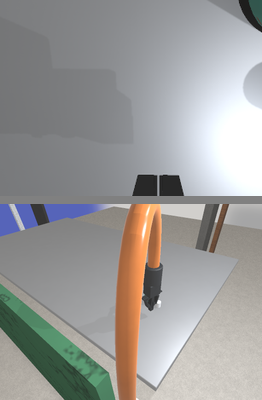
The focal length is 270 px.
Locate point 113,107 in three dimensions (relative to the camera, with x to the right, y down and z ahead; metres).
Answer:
(-0.009, 0.005, 0.142)

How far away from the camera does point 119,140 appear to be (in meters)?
0.149

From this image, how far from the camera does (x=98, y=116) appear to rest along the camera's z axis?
145mm

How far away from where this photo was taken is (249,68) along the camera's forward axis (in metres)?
0.127

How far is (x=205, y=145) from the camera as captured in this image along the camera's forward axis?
0.145 metres

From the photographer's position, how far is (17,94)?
0.145 meters

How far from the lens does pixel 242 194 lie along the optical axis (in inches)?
6.03

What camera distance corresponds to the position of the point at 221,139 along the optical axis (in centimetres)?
14.2

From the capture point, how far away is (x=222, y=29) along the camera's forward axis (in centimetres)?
12.2

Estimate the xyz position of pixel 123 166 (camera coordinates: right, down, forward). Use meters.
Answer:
(-0.004, 0.039, 0.155)

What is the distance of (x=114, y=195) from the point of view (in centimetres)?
16.2

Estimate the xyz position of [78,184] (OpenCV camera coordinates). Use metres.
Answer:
(-0.031, 0.051, 0.162)
